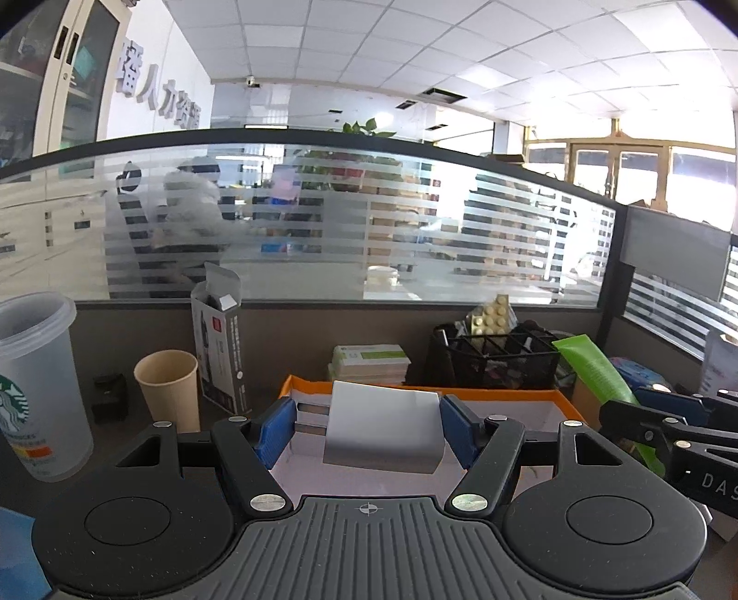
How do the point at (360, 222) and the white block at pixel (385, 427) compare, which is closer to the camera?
The white block at pixel (385, 427) is nearer the lens.

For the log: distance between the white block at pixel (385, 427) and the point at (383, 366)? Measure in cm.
About 30.6 cm.

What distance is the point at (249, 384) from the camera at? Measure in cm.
Somewhere near 45.8 cm.

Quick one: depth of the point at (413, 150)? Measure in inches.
Maybe 15.8 in.

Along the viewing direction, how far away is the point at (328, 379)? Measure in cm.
46.5 cm.

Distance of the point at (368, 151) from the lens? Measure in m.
The camera is 0.391 m from the point at (368, 151).

